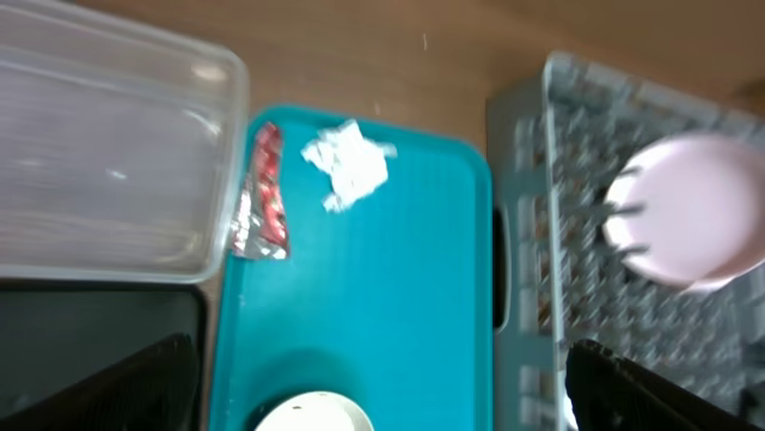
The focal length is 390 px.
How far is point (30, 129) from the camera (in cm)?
33.2
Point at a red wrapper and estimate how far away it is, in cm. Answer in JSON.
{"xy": [265, 198], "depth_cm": 38.1}
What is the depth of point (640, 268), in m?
0.504
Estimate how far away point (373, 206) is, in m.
0.447
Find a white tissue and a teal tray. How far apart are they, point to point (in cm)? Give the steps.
White tissue: pixel (348, 169), depth: about 41.9 cm
Teal tray: pixel (407, 301), depth: about 44.6 cm
Difference across the image: about 16.1 cm
Depth difference = 44.6 - 41.9 = 2.7 cm
Distance = sqrt(difference across the image^2 + depth difference^2) = sqrt(16.1^2 + 2.7^2) = 16.3 cm
